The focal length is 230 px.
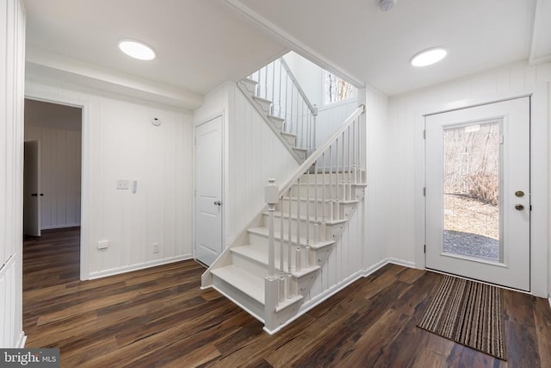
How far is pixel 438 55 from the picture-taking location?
2195 millimetres

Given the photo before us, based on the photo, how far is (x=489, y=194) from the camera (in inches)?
99.2

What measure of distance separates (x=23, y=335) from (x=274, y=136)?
293 cm

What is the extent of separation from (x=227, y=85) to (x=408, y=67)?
6.68 ft

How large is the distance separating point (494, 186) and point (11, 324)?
4213 millimetres

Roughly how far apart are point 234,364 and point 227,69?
2.66 metres

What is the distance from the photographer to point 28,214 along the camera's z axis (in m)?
5.07

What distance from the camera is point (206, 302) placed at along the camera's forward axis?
7.20 feet

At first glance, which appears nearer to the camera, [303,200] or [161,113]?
[303,200]

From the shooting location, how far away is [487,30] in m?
1.84

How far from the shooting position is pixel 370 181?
113 inches

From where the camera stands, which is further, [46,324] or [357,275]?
[357,275]

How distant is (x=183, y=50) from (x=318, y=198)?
205 cm

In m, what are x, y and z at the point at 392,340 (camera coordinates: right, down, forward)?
(0.85, 1.14, 1.65)

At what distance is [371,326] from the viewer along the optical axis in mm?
1818

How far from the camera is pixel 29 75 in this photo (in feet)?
7.57

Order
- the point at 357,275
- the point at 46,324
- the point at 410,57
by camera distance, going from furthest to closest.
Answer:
the point at 357,275 → the point at 410,57 → the point at 46,324

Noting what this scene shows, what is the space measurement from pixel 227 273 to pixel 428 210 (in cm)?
260

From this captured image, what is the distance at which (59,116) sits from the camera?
15.8 feet

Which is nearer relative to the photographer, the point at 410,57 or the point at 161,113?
the point at 410,57

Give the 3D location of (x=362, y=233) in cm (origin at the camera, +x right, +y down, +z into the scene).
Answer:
(106, 61, 275)

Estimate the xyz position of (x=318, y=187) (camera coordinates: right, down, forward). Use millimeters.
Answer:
(537, 43, 2801)

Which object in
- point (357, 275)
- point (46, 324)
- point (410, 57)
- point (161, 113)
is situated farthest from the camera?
point (161, 113)
